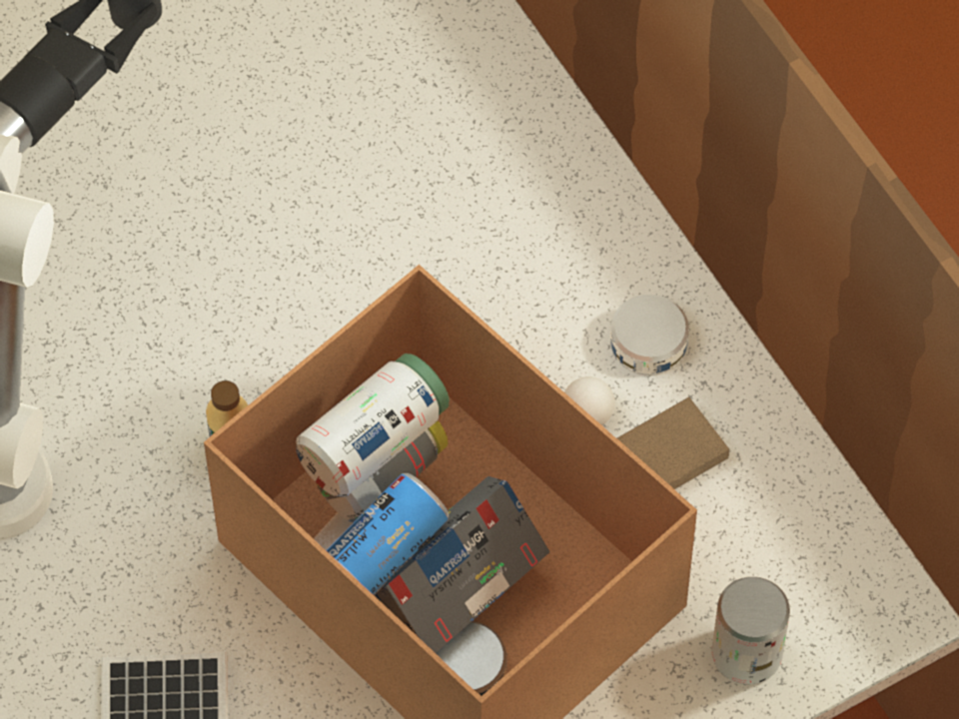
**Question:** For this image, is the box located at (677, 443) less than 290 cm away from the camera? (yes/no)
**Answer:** No.

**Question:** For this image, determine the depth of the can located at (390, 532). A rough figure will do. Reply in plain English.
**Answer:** Looks like 352 cm.

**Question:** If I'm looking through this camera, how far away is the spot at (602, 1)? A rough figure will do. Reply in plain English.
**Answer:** Estimated at 413 cm.

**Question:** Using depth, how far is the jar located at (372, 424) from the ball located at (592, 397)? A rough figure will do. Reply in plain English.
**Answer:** ~31 cm

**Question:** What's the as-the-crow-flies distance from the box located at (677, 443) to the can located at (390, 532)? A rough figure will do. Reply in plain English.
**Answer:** Somewhere around 38 cm.

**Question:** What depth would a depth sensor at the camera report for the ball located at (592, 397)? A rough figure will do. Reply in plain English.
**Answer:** Estimated at 373 cm.

